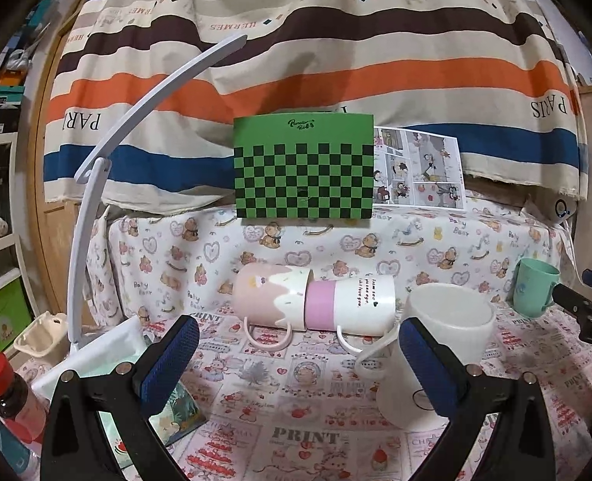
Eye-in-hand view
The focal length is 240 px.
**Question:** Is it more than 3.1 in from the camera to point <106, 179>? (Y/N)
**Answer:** Y

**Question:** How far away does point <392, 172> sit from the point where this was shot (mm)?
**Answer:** That's 386 mm.

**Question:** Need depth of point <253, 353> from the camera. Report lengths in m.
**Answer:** Its depth is about 0.25 m.

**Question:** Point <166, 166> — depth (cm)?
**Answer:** Around 33 cm.

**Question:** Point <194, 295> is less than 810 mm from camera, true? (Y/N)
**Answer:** Y

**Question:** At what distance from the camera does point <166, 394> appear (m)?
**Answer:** It's about 0.07 m away.

